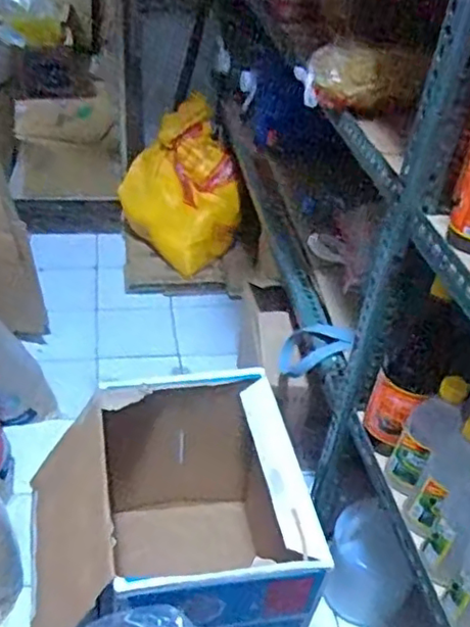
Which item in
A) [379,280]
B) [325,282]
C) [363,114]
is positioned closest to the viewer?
[379,280]

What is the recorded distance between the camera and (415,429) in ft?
2.47

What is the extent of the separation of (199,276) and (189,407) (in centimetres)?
83.1

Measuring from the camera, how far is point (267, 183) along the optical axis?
5.040 ft

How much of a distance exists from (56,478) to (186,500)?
0.30 metres

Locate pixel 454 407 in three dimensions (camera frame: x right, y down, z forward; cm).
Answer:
(25.1, 10.9, 71.7)

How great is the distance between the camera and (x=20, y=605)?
996 mm

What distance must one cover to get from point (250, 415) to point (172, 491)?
26.4 centimetres

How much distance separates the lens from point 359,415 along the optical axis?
2.847 ft

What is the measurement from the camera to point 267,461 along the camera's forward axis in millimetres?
873

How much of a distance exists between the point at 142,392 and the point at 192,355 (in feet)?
1.99

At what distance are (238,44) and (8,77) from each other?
0.85 m

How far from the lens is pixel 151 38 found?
1.81m

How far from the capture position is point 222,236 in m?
1.82

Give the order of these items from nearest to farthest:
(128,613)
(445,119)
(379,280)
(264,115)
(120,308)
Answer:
(128,613)
(445,119)
(379,280)
(264,115)
(120,308)

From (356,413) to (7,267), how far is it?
84.7cm

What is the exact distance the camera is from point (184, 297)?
1.74 m

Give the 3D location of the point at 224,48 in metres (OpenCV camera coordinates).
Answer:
(-0.029, -0.678, 1.737)

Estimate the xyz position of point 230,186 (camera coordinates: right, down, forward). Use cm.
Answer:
(-1.3, -34.5, 180.5)

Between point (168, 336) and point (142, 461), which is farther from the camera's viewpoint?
point (168, 336)

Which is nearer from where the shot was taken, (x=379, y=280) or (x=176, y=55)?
(x=379, y=280)

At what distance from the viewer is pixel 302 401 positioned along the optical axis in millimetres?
1148

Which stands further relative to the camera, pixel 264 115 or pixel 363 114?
pixel 264 115
